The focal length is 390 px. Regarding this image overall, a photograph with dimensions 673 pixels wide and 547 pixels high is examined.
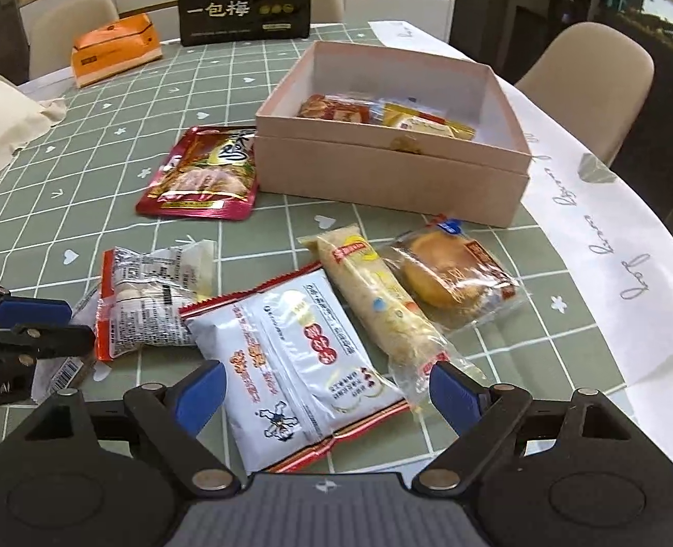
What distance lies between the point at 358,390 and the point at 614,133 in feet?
3.102

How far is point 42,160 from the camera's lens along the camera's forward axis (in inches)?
13.12

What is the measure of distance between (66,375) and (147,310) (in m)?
0.067

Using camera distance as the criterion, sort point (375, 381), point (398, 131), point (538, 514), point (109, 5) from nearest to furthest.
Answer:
1. point (538, 514)
2. point (375, 381)
3. point (398, 131)
4. point (109, 5)

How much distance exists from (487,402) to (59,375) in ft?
0.717

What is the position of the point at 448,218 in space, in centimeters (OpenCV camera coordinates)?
(7.7, -3.7, 25.5)

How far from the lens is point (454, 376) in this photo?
0.361 feet

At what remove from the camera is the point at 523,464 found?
2.20 inches

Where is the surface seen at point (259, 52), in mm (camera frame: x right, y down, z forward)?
(-117, -342, 519)

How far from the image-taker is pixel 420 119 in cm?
30.6

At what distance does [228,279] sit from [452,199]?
0.545 ft

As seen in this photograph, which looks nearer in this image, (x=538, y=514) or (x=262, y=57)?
(x=538, y=514)

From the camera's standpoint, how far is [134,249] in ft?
0.819

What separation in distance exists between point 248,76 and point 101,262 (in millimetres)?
330

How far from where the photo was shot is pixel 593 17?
4.688ft

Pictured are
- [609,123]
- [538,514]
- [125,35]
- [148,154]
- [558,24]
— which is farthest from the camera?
[558,24]

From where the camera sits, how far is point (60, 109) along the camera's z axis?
39.5 cm

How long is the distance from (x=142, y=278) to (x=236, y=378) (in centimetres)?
9.0

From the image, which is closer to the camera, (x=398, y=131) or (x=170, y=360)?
(x=170, y=360)

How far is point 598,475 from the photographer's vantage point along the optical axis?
0.049 m

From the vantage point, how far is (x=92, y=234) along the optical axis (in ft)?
0.850

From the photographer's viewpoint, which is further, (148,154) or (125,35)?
(125,35)

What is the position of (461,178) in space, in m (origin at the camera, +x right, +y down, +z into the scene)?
(0.087, -0.066, 0.254)
